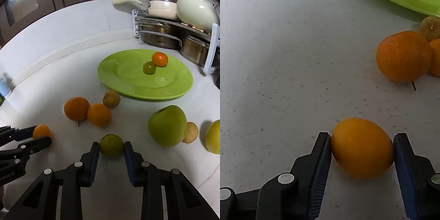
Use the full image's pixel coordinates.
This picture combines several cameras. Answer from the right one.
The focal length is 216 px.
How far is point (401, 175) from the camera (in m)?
0.095
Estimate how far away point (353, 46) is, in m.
0.185
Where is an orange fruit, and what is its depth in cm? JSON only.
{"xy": [362, 147], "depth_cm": 10.6}
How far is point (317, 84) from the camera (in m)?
0.159
